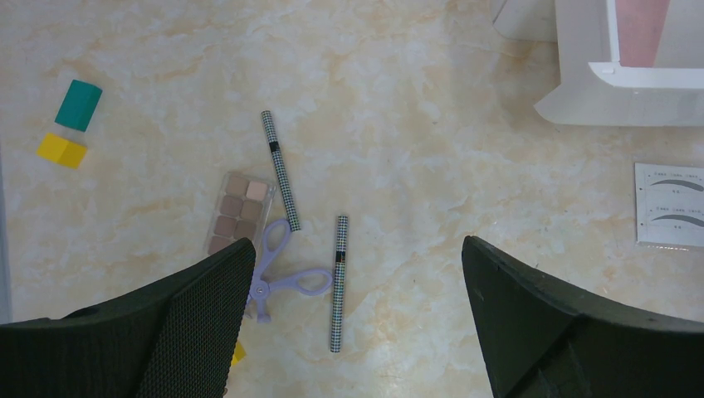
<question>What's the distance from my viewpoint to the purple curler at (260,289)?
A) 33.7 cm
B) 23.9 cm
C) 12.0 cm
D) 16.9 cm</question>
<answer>A</answer>
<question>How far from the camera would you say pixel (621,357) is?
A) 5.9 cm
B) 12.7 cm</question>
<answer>A</answer>
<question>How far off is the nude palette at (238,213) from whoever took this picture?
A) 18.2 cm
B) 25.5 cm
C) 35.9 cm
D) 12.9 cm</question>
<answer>C</answer>
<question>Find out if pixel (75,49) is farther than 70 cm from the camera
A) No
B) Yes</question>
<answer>A</answer>
